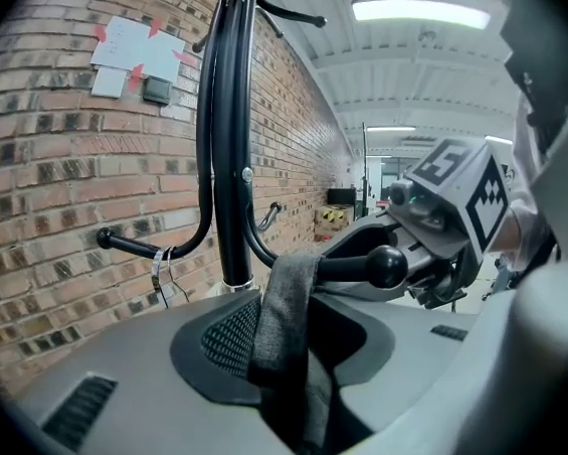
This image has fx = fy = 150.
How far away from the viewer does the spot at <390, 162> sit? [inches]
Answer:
About 123 inches from the camera.
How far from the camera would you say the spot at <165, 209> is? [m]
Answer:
The depth is 0.40 metres.
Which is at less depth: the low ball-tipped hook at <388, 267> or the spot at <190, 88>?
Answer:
The nearer one is the low ball-tipped hook at <388, 267>.
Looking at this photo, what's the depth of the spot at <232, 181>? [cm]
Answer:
Roughly 13 centimetres from the viewpoint.
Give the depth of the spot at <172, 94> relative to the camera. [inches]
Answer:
Maybe 12 inches.
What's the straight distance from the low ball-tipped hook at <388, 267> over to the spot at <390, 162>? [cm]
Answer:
~430 centimetres
